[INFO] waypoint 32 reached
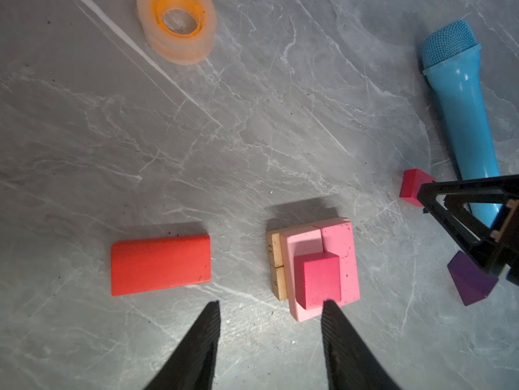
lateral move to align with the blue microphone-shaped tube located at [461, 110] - right 20.8 cm
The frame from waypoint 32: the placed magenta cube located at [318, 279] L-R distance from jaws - right 3.4 cm
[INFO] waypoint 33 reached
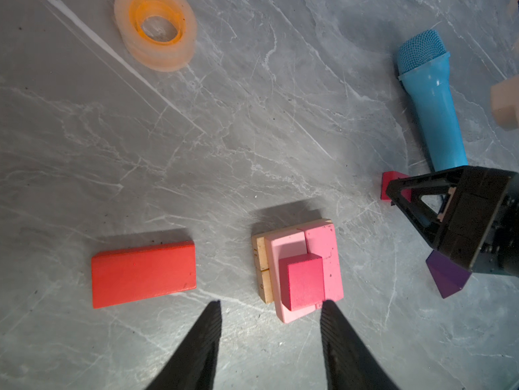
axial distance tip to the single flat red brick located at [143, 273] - 4.7 cm
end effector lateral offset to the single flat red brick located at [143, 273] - left 8.2 cm
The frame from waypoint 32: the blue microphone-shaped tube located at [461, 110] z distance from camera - 24.1 cm
